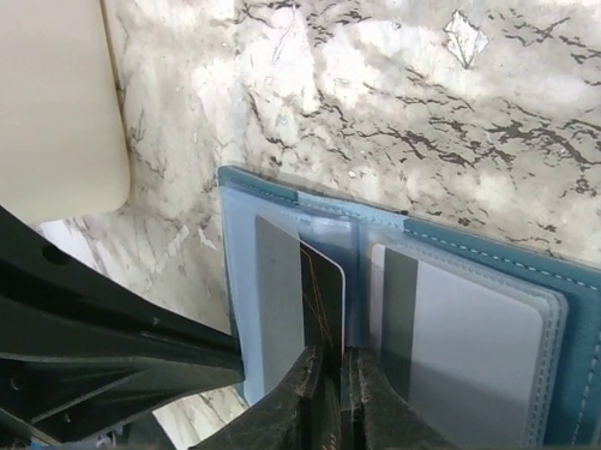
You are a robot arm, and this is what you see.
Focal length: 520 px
how far r the fingers from the card holder seen at column 595, row 293

It measures 7.4 centimeters.

